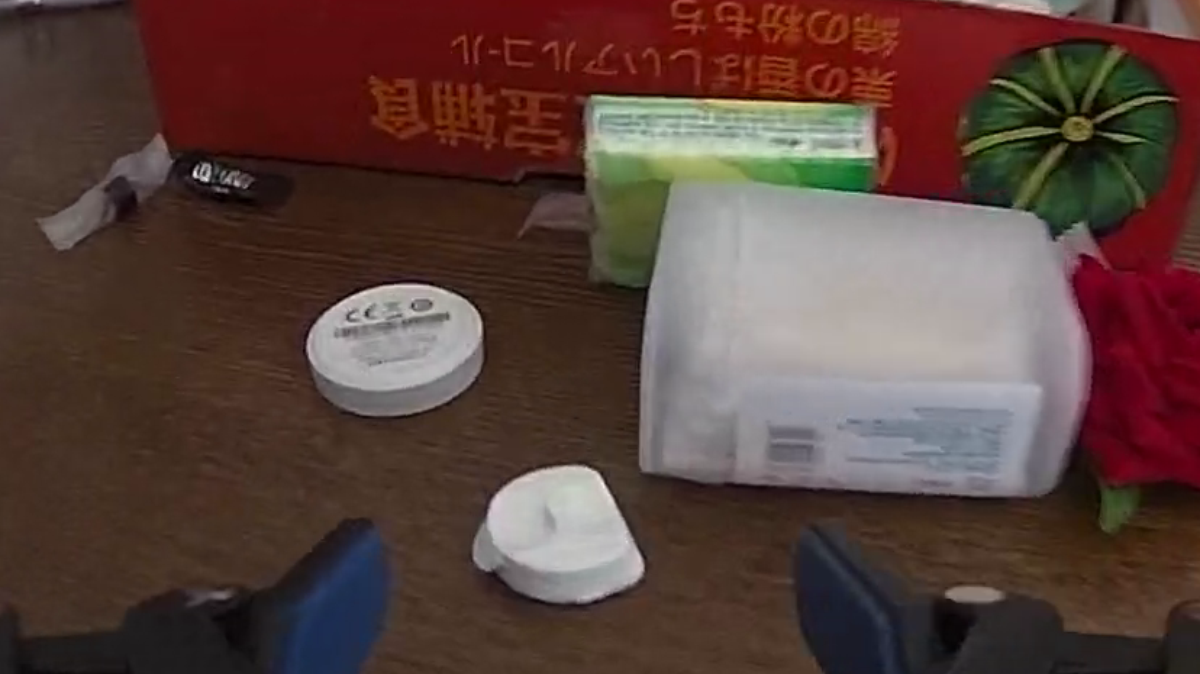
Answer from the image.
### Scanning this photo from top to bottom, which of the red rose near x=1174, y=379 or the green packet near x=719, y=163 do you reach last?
the red rose

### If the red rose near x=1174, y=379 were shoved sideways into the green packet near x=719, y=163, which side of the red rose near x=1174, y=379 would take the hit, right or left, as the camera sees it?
left

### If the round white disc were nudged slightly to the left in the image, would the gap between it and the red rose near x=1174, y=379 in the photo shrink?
no

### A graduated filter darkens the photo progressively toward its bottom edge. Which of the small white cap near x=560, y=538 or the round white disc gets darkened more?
the small white cap

